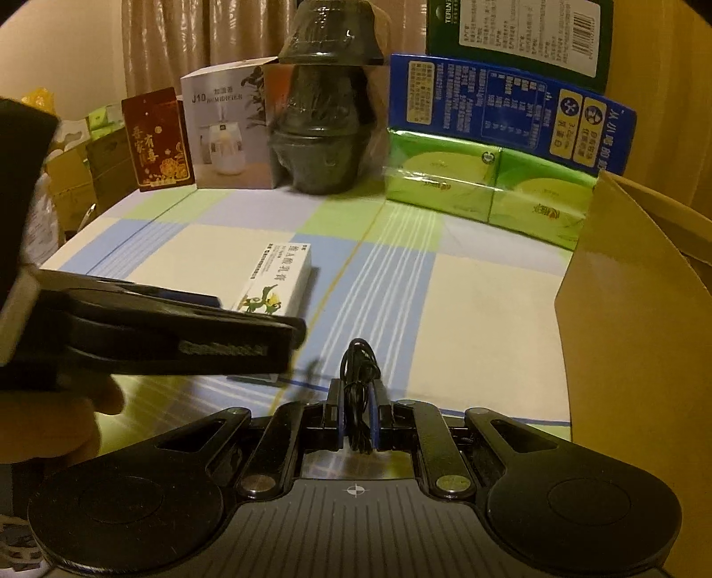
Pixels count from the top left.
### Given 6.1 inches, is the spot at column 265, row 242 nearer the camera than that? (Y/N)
N

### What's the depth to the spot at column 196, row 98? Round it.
It's 13 inches away.

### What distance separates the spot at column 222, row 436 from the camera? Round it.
Looks like 3 inches.

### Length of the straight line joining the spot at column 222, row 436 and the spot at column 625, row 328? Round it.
That's roughly 7 inches.

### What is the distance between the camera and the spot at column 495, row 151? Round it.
That's 12 inches.

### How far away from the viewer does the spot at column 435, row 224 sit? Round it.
It's 14 inches away.

